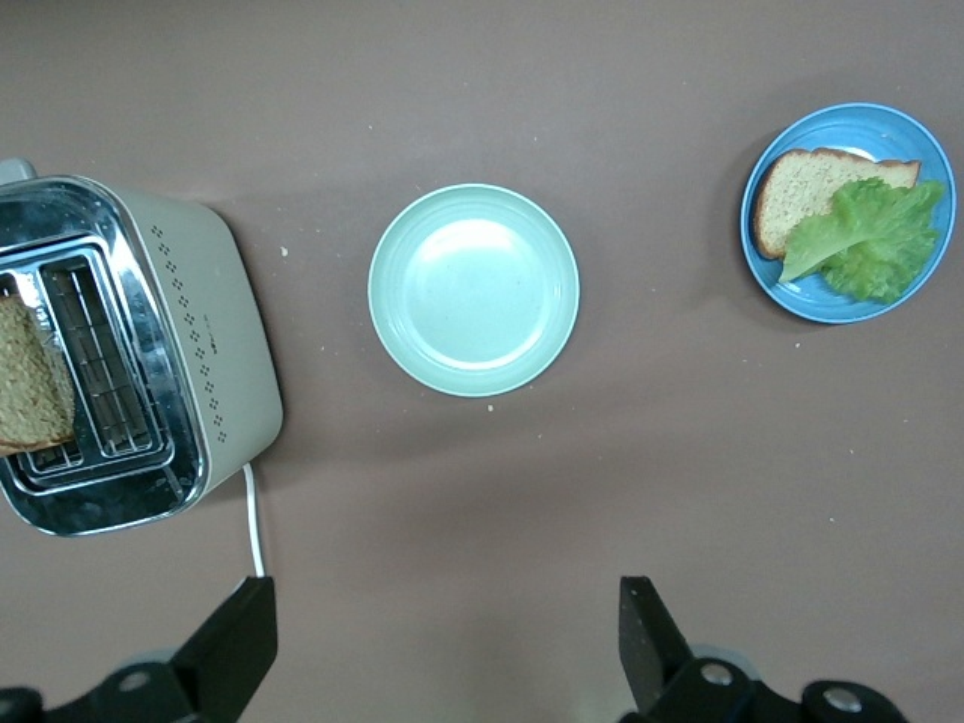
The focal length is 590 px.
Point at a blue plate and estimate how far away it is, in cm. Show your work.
Position in the image: (871, 131)
Edges: (767, 293), (928, 132)
Span in pixels = √((928 − 767)² + (293 − 132)²) = 228 px
Actual span ≈ 20.2 cm
Distance from the camera = focal length × actual span / span in pixels = 590 × 20.2 / 228 = 52.3 cm
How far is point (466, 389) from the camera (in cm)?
57.2
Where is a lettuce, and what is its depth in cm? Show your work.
Position in the image: (875, 240)
Edges: (795, 226), (934, 245)
Span in pixels = √((934 − 795)² + (245 − 226)²) = 140 px
Actual span ≈ 13.3 cm
Distance from the camera = focal length × actual span / span in pixels = 590 × 13.3 / 140 = 56.0 cm
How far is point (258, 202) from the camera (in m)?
0.559
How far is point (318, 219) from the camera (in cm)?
56.2
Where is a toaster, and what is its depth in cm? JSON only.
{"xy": [131, 279], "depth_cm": 39.2}
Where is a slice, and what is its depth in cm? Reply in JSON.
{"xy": [802, 181], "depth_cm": 53.6}
